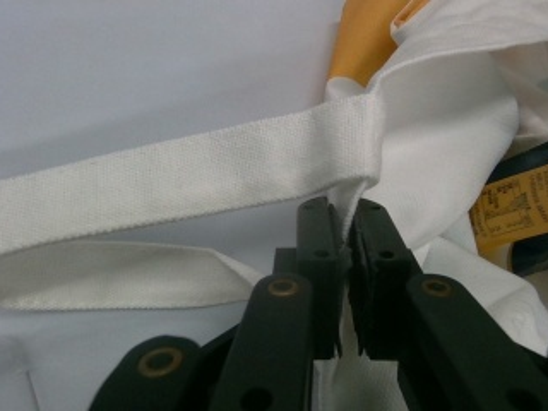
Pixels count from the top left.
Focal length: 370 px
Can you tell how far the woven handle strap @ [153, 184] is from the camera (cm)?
8.2
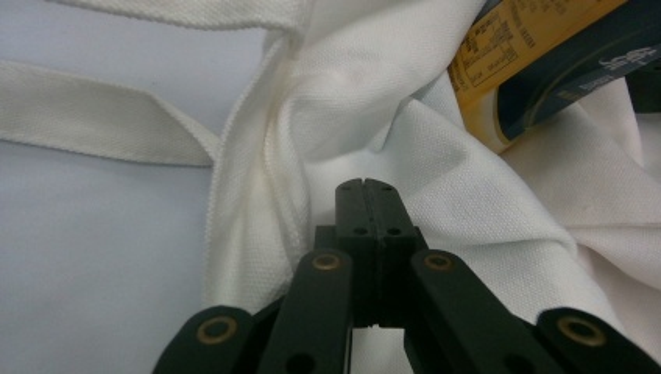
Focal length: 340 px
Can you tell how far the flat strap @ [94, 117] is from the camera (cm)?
11.0
